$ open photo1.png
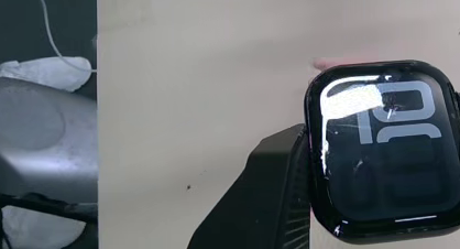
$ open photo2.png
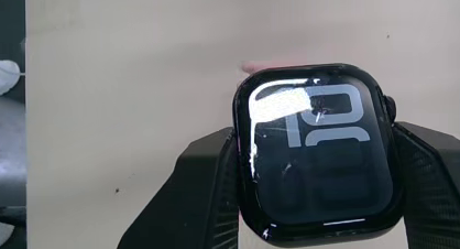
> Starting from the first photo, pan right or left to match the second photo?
right
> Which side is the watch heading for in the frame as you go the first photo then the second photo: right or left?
left
